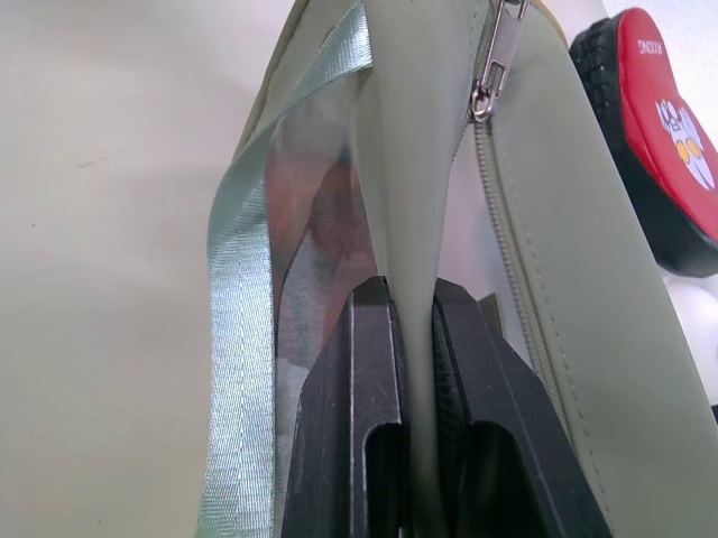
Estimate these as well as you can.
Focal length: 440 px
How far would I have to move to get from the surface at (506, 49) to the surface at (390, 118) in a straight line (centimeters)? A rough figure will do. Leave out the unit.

5

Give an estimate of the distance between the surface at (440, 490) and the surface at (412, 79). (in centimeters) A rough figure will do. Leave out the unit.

7

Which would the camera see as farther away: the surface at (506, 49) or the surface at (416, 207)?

surface at (506, 49)

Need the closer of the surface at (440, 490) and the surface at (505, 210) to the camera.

surface at (440, 490)

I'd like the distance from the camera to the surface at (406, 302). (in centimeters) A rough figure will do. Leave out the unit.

7

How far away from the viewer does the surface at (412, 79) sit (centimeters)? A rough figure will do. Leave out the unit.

8

